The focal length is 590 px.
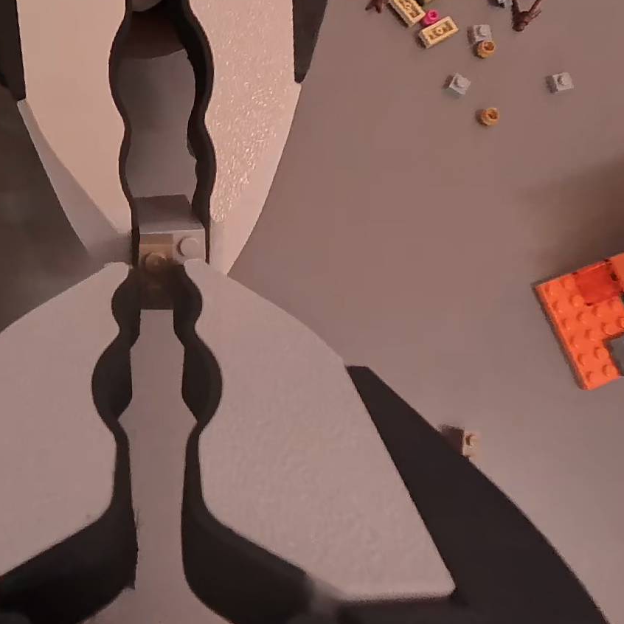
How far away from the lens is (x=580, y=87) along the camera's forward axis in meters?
0.320

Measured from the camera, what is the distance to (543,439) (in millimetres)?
285

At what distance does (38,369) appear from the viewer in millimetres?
86

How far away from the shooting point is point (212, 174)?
5.79 inches

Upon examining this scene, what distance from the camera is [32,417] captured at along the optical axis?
0.255 feet

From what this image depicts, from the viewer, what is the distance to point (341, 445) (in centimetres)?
8.5

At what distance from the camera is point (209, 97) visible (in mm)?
144

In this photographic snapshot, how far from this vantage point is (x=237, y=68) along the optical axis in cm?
14.5
